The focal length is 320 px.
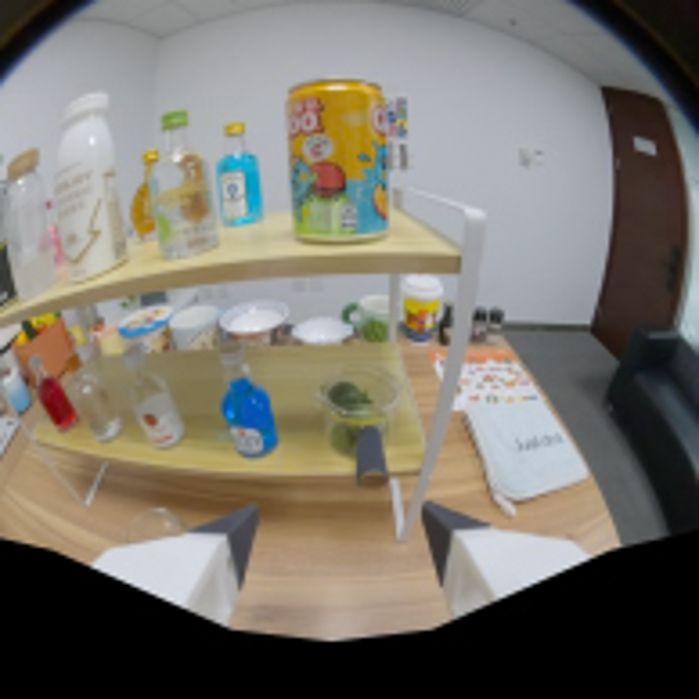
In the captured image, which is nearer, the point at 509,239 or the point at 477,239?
the point at 477,239

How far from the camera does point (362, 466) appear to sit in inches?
7.56

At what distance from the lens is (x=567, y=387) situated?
5.555 feet

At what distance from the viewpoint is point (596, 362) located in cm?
192.3

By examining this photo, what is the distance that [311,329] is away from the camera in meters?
0.69

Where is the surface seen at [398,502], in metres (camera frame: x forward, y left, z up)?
(0.369, -0.065, -0.197)

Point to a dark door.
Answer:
(639, 225)

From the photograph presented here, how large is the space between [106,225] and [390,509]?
0.42 m

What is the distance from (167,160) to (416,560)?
43.6cm

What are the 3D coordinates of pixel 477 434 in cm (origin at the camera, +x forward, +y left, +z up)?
(44.5, -19.8, -12.8)

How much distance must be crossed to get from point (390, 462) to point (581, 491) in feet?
1.21

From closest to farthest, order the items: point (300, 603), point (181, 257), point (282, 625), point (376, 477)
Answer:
point (181, 257), point (376, 477), point (282, 625), point (300, 603)

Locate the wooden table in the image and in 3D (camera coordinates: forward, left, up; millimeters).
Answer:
(351,538), at (331, -5, -228)

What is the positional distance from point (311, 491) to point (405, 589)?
0.599ft

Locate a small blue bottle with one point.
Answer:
[239, 178]

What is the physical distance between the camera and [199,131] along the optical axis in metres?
1.44

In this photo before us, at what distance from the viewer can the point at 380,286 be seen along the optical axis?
2.10m

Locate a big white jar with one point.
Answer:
[88,178]

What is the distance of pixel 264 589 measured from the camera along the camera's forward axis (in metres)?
0.27

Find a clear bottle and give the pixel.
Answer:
[185,189]

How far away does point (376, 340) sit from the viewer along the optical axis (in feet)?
2.19

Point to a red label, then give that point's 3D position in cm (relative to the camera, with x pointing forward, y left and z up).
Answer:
(153, 419), at (22.8, 16.8, -6.0)
